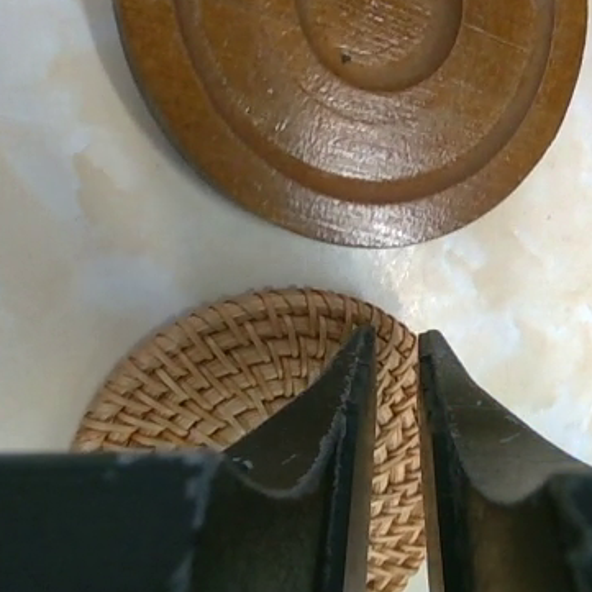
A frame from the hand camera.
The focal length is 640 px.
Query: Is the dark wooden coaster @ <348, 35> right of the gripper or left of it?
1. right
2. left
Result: 2
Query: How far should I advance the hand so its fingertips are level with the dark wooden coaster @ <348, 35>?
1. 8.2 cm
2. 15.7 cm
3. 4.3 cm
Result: 3
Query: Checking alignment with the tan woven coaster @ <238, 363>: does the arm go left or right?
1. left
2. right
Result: 1
